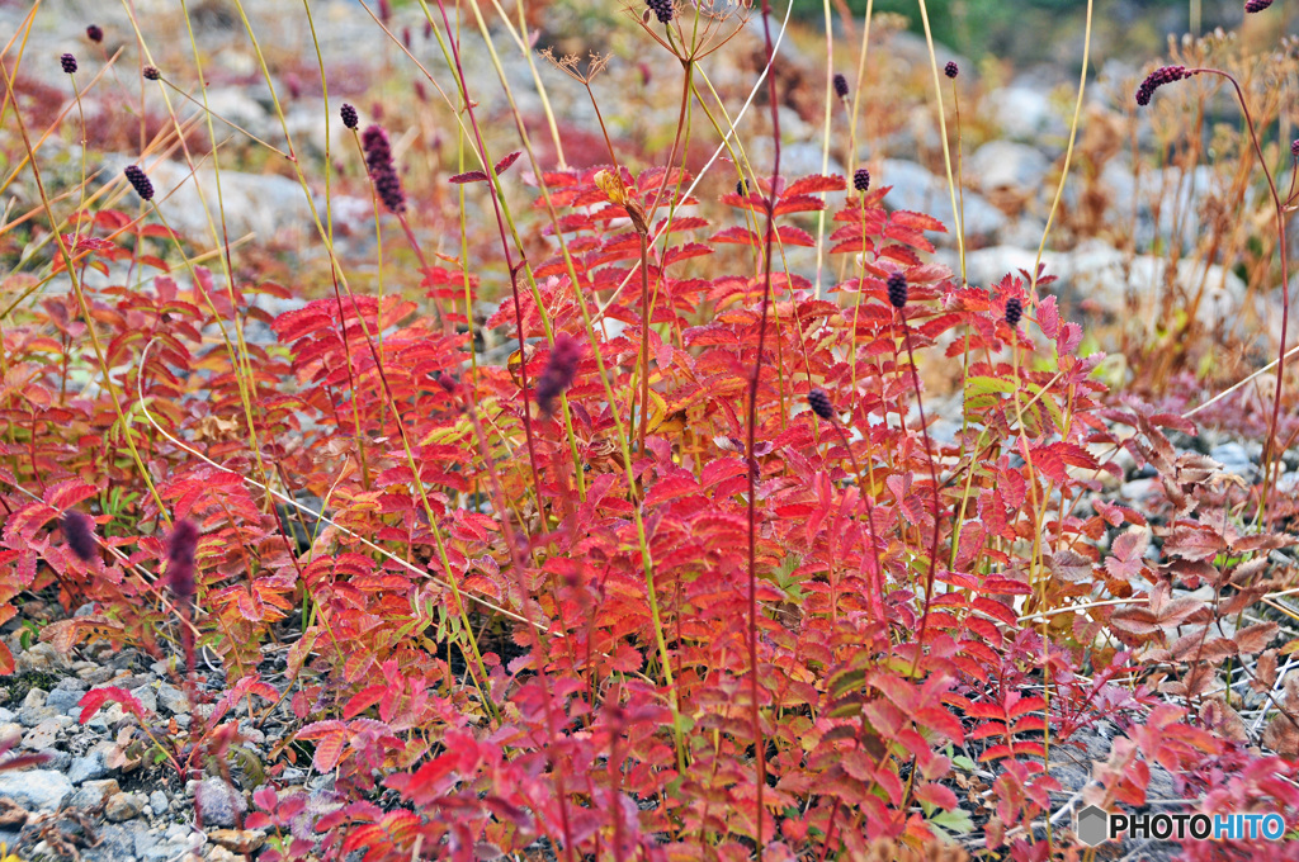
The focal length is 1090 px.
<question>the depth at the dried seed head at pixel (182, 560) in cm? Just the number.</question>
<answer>30.7</answer>
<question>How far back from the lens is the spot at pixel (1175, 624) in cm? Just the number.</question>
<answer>44.0</answer>
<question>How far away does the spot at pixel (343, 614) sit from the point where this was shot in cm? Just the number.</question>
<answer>46.1</answer>
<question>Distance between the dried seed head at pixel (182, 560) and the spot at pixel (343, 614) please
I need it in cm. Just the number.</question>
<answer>15.9</answer>
